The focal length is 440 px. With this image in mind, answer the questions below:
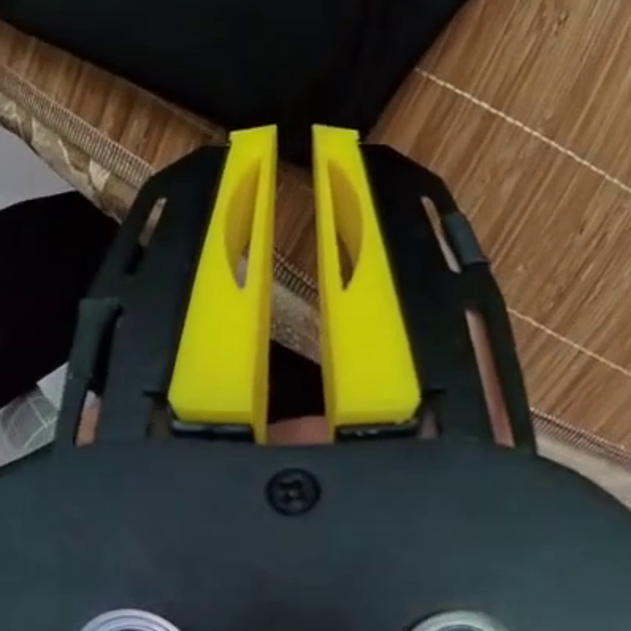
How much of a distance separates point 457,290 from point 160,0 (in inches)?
5.61

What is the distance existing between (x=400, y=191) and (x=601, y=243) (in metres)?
0.093

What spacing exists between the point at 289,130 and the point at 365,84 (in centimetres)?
3.1

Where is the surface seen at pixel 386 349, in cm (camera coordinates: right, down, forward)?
(1.1, 0.6, 7.4)

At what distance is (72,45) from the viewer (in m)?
0.142

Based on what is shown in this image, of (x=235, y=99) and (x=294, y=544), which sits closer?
(x=294, y=544)

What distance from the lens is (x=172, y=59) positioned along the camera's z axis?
0.134 m

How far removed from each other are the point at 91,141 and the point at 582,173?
0.204m

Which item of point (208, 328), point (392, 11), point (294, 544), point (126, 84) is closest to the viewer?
point (294, 544)

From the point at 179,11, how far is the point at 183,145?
55mm

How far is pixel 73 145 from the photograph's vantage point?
18.1 centimetres

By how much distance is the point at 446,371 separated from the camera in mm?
72

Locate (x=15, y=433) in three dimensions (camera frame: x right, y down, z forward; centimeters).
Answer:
(-33.0, 16.0, 44.4)

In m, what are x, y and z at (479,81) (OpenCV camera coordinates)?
(0.055, -0.072, 0.124)

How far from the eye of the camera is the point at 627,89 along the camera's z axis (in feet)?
0.368

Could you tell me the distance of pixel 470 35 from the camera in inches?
4.64

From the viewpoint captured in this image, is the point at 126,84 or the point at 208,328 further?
the point at 126,84

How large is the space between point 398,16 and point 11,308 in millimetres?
337

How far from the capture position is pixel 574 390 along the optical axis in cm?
16.6

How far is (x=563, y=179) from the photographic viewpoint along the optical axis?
132 millimetres

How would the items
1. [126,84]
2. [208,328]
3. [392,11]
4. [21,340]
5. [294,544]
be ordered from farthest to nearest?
[21,340]
[126,84]
[392,11]
[208,328]
[294,544]

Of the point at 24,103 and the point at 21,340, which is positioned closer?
the point at 24,103

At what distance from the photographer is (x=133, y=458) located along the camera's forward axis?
2.23 inches
